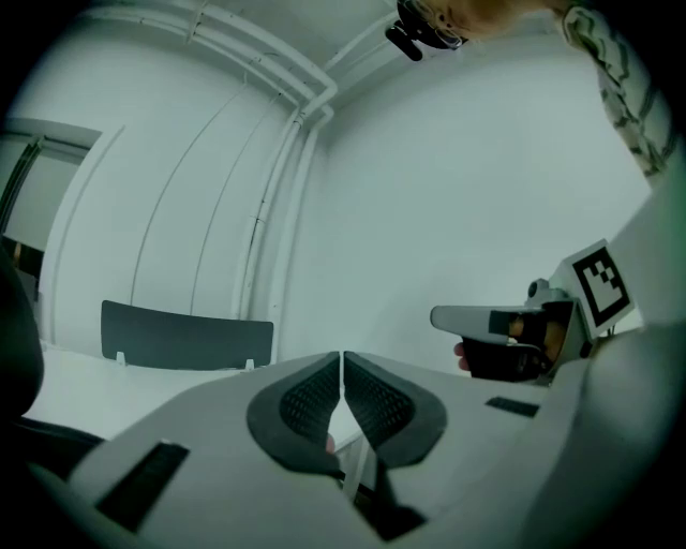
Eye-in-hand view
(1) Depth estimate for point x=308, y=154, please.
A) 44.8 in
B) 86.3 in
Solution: A)
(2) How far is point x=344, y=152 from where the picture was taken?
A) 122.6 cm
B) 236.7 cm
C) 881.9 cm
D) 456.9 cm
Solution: A)
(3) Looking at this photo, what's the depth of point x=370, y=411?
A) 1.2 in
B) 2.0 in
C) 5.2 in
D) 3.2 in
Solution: D)
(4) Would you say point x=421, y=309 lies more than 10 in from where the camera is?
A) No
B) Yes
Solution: B)
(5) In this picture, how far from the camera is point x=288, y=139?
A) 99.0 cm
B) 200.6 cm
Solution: A)
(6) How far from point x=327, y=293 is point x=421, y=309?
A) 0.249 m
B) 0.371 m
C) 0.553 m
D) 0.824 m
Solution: C)
